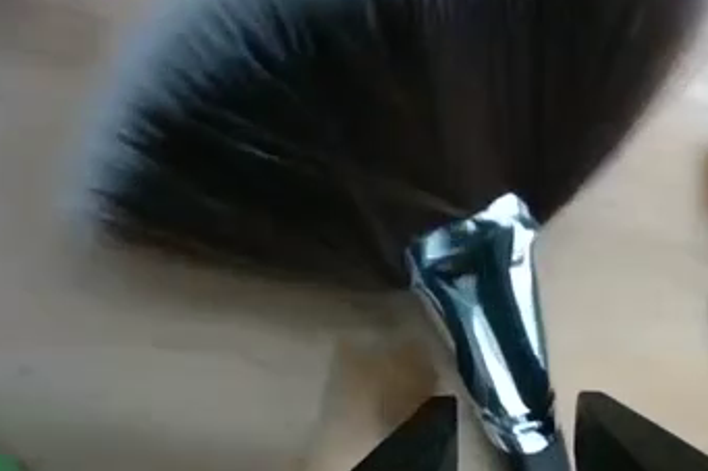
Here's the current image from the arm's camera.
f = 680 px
Quick one: lateral offset from the jaws to the fan brush seen at (472,171)? Roughly 0.8 cm left for the fan brush seen at (472,171).
up or down in the picture so the gripper points at the fan brush seen at (472,171) It's up.
